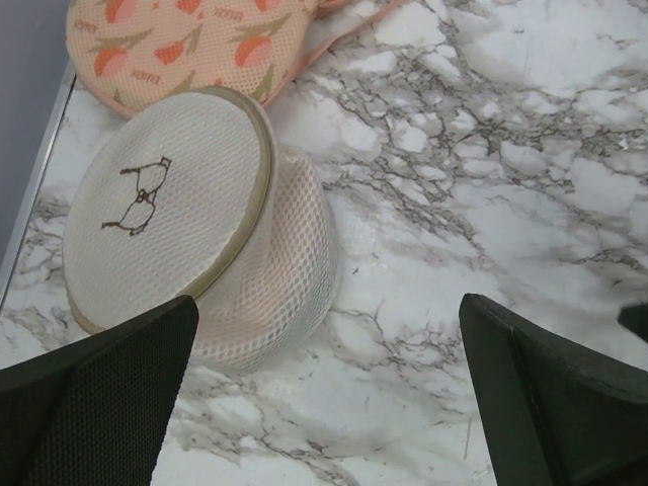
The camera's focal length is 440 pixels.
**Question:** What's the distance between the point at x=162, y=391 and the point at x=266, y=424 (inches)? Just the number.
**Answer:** 9.8

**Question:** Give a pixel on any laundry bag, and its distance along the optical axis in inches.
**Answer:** x=169, y=218, 9.9 in

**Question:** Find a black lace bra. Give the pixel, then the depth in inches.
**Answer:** black lace bra not found

